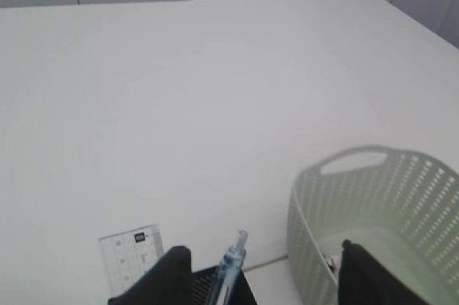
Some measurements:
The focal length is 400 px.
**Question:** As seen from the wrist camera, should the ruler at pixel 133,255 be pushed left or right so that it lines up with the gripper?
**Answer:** Right

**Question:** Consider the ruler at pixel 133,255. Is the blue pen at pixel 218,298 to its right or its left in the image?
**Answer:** Right

